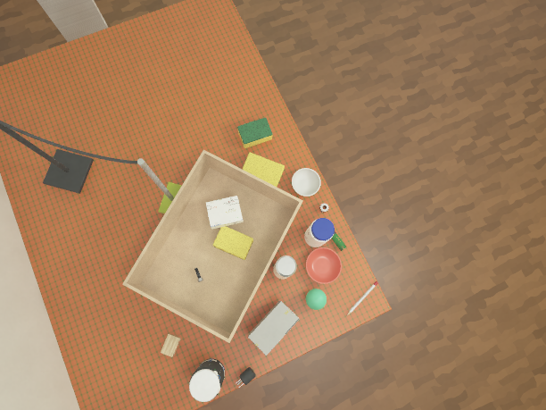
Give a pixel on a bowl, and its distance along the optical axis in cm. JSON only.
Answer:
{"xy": [306, 182], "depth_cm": 113.7}

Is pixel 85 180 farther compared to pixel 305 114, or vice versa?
pixel 305 114

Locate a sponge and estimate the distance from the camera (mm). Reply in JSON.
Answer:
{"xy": [263, 169], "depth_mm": 1108}

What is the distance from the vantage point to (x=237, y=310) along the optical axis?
1044 mm

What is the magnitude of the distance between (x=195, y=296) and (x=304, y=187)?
44.1 cm

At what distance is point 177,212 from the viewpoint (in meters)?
1.05

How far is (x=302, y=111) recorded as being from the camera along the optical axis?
2032 mm

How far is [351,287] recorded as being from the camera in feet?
3.53

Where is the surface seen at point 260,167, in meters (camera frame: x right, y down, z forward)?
(-0.038, -0.109, 1.108)

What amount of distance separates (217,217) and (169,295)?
25.2 cm

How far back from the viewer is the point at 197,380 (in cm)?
86.3

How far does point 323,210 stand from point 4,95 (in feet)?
3.37

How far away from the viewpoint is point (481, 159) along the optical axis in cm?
201.7

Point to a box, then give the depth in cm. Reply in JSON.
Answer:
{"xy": [224, 212], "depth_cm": 103.6}

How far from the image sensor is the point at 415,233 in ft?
6.26

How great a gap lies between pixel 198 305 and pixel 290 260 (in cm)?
29.7

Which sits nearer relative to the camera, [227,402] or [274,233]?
[274,233]

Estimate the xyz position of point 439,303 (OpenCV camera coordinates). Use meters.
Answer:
(0.800, 0.472, 1.833)

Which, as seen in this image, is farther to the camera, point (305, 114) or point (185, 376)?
point (305, 114)

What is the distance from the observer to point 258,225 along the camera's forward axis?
43.37 inches

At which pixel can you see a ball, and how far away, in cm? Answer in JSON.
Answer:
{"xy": [316, 299], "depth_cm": 100.9}
